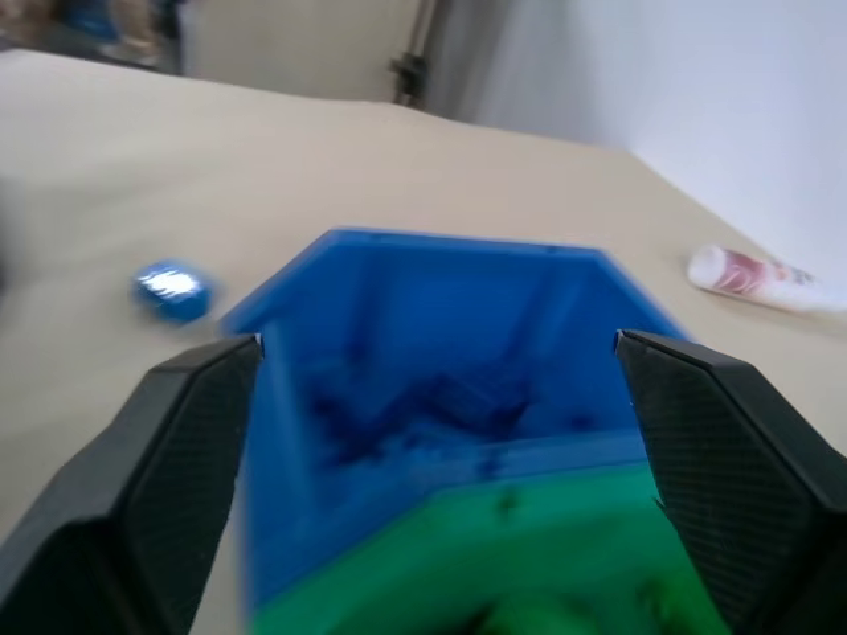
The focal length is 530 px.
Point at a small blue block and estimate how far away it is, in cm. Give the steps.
Position in the image: (172, 287)
Endpoints: (137, 272), (209, 308)
Span in the image = √((209 - 137)² + (308 - 272)²) = 80 px
Actual span ≈ 3.9 cm
Depth = focal length × actual span / span in the image = 530 × 3.9 / 80 = 25.8 cm
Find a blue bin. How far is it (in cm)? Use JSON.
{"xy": [433, 363], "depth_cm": 26.1}
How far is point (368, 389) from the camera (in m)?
0.24
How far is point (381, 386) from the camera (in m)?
0.24
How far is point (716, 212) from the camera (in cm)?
70.8
